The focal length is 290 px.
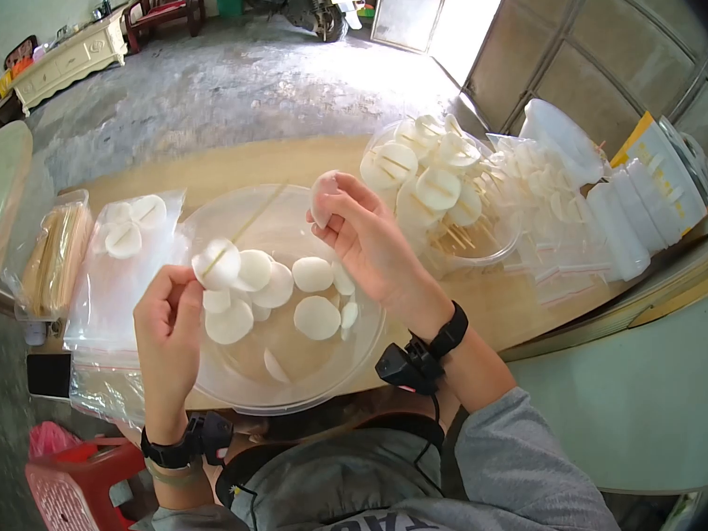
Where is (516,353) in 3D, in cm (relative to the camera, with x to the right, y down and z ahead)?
(51.1, 27.2, 77.1)

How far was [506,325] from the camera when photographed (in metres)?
0.402

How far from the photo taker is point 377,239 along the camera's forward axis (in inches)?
9.20

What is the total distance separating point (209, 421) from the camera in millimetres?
221

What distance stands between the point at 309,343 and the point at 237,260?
0.167 metres

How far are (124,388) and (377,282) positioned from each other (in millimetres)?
342

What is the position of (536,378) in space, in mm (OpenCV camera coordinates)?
(593, 358, 744)

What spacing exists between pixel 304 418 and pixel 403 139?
895 mm

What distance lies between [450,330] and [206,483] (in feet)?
1.087

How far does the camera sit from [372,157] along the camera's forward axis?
1.025 ft

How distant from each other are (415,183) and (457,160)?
0.229 feet

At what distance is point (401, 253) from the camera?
0.237m

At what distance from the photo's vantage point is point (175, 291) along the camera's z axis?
19.9cm

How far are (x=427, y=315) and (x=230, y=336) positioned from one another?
0.229 m

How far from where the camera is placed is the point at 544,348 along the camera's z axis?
0.716 meters

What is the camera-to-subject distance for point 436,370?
0.255 m

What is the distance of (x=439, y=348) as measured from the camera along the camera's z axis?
0.847 ft

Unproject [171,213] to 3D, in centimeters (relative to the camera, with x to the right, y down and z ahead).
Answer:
(-25.5, -7.4, 34.3)
